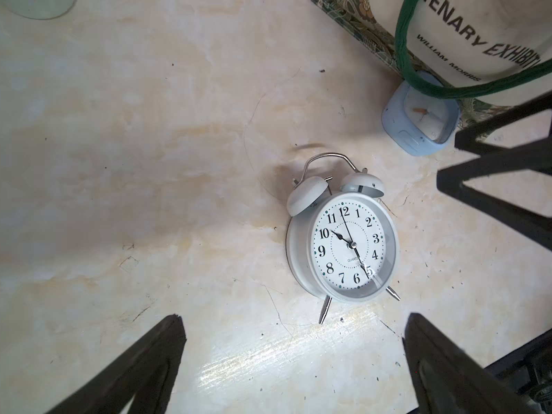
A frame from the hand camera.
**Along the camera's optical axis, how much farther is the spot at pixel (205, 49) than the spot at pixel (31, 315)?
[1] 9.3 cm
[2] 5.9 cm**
2

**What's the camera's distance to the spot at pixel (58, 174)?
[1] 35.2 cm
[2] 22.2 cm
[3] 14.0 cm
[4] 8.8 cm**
2

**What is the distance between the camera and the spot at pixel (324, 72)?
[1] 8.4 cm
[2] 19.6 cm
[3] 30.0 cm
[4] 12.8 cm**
3

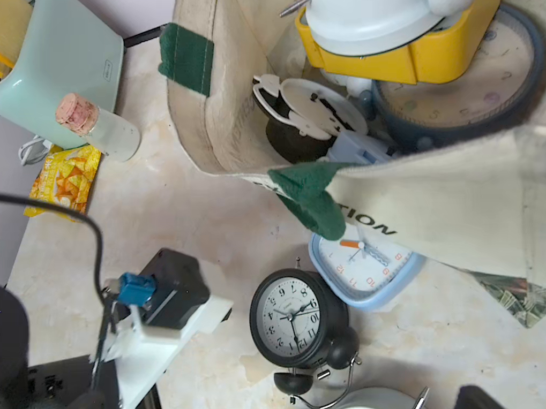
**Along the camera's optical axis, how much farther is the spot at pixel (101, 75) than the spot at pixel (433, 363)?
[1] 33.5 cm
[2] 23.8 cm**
1

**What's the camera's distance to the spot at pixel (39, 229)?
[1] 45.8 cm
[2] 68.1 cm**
2

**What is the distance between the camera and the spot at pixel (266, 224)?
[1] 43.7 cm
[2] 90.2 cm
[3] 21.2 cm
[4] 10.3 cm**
1

